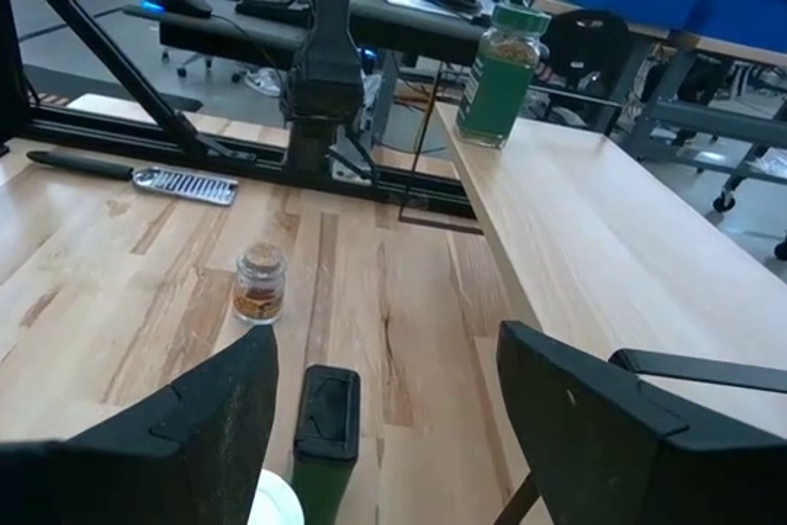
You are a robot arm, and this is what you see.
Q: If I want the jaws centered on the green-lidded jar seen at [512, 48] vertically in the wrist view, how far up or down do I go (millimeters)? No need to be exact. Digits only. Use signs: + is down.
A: -83
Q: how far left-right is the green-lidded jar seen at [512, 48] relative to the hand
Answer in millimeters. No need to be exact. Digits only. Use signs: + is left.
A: -116
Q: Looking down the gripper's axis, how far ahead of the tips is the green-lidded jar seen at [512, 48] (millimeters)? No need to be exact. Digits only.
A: 306
